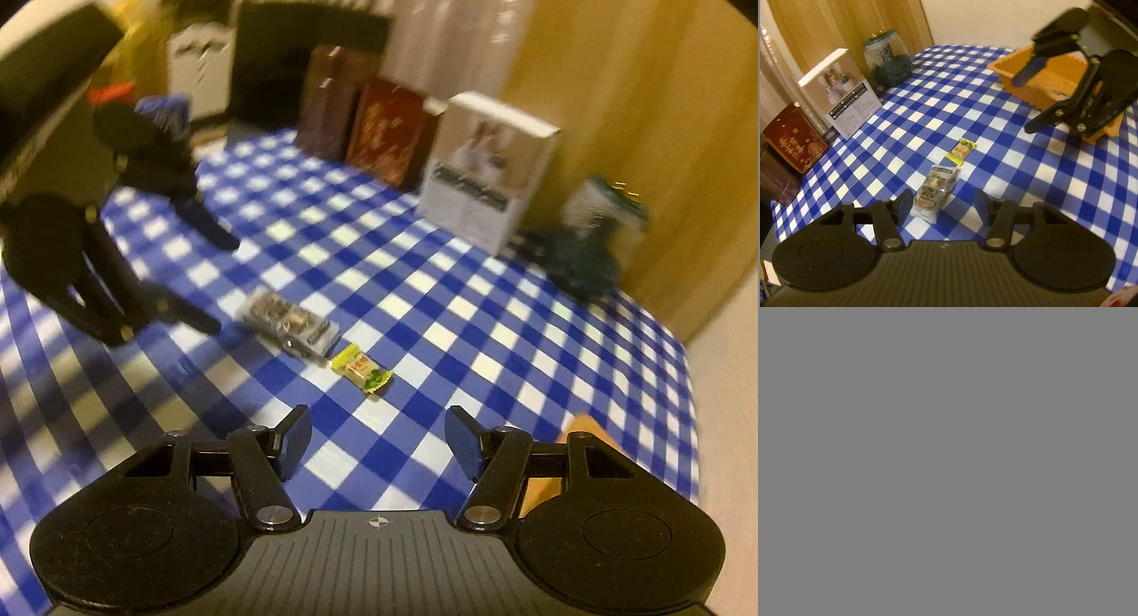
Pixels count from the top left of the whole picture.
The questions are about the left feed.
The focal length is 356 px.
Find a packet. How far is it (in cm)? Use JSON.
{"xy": [289, 327], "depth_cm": 28.2}
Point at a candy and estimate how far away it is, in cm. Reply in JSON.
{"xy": [363, 372], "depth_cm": 27.7}
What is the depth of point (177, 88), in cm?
96.9
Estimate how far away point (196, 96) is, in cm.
106.0
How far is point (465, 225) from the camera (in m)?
0.454
